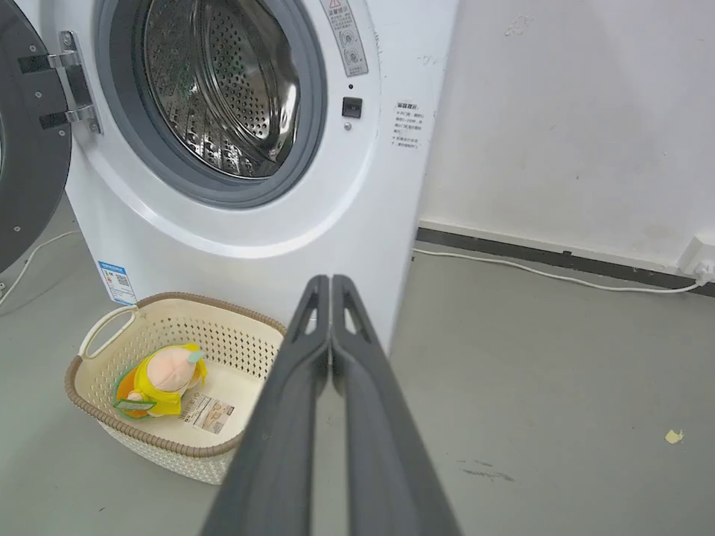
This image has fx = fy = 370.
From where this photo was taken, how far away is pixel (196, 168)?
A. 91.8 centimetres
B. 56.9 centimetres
B. 56.9 centimetres
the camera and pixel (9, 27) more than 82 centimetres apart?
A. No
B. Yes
A. No
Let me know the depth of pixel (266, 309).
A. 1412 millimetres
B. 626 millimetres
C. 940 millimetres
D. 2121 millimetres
B. 626 millimetres
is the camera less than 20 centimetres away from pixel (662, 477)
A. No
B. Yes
A. No
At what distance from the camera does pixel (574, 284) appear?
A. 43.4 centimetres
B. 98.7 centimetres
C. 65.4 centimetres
B. 98.7 centimetres
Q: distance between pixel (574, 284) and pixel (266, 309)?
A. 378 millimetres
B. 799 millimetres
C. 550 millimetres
B. 799 millimetres
